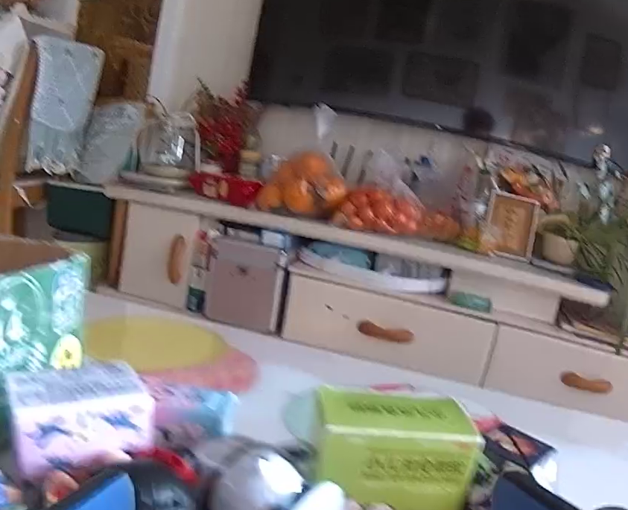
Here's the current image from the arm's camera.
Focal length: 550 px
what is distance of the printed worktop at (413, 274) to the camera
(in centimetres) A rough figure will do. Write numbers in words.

not visible

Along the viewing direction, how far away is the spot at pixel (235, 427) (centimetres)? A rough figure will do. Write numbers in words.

thirty-seven centimetres

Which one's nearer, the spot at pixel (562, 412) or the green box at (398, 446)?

the green box at (398, 446)

